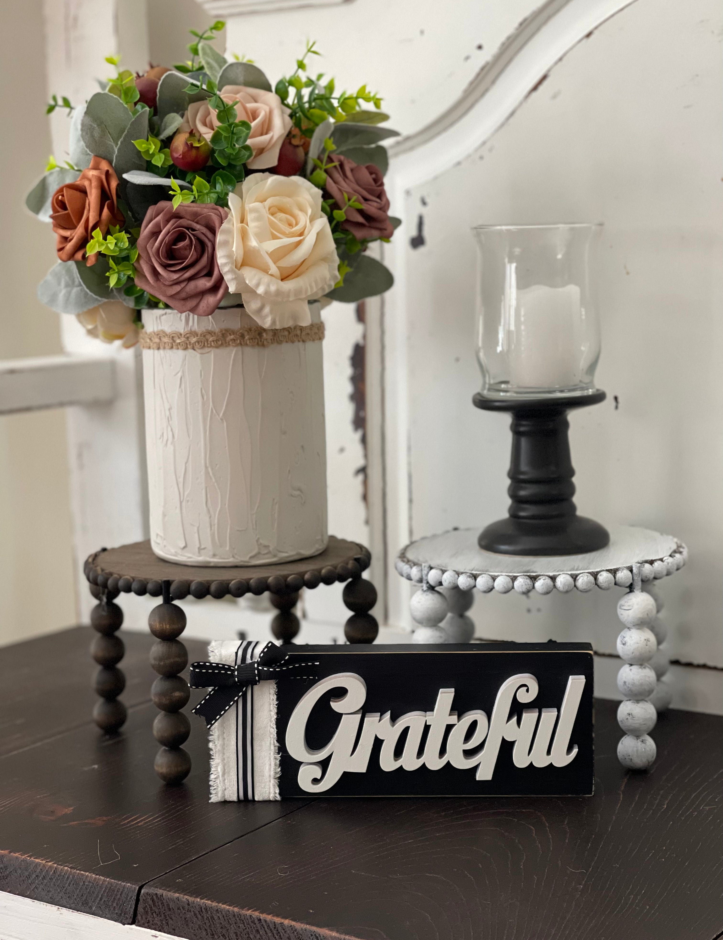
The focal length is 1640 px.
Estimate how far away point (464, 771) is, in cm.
107.9
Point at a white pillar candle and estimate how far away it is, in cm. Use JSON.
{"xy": [545, 338], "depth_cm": 114.9}
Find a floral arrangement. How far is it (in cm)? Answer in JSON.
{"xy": [215, 195], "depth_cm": 108.5}
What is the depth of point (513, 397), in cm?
115.8
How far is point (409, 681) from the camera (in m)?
1.066
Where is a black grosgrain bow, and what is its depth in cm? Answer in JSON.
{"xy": [237, 680], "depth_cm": 106.6}
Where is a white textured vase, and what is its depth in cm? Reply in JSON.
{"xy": [234, 445], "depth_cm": 113.5}
